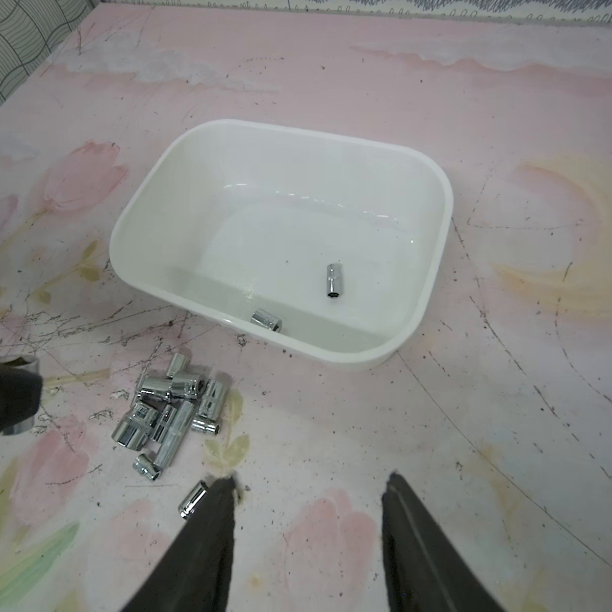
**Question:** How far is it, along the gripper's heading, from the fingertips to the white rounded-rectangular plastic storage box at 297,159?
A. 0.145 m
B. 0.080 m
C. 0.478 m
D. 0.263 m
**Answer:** D.

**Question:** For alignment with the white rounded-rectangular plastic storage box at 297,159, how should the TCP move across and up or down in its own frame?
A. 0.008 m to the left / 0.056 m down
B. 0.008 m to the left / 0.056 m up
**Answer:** B.

